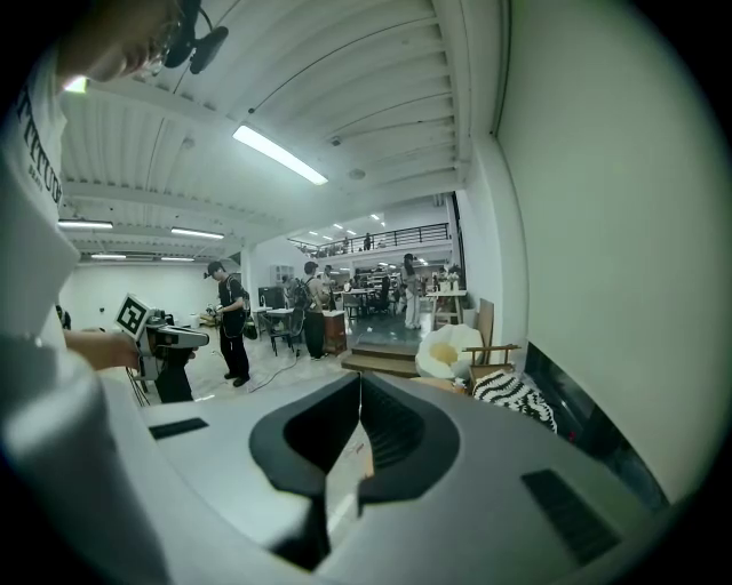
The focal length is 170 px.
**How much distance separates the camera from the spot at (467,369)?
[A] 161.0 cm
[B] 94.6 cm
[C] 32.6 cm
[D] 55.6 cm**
A

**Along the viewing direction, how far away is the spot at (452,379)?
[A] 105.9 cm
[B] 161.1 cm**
B

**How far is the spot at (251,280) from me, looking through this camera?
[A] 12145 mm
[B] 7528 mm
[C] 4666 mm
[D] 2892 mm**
C

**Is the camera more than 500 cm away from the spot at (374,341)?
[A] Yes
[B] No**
B

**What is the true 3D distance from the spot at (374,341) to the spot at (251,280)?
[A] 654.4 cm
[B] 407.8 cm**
B

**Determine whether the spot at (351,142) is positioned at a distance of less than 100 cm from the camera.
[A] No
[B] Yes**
A

